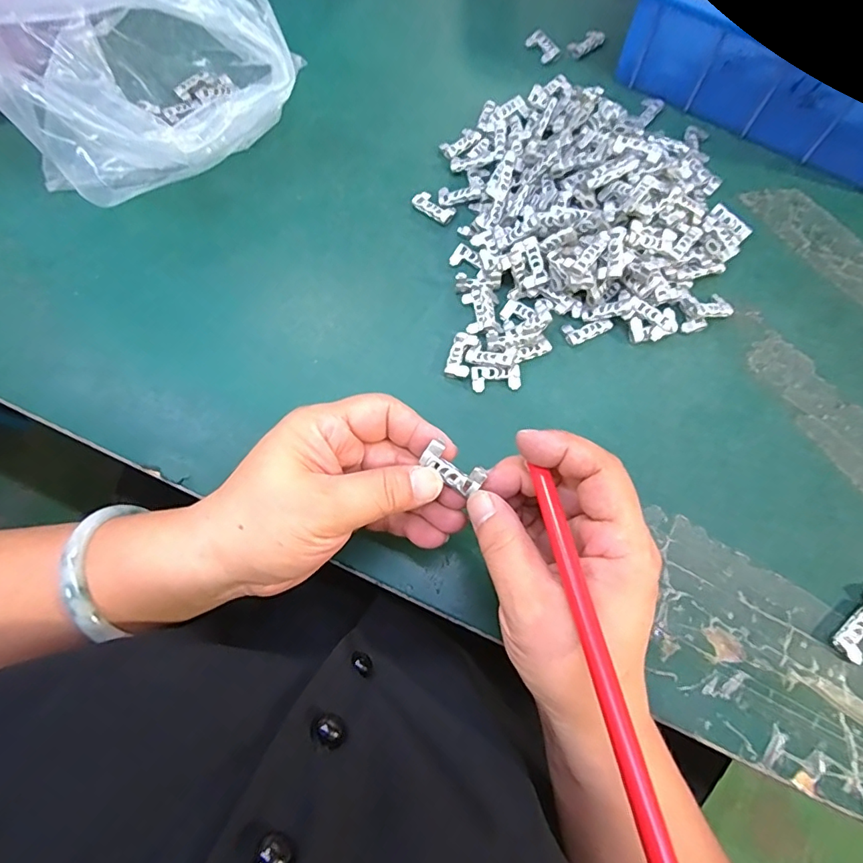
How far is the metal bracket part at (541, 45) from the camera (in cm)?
40.8
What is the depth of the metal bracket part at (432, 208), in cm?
35.5
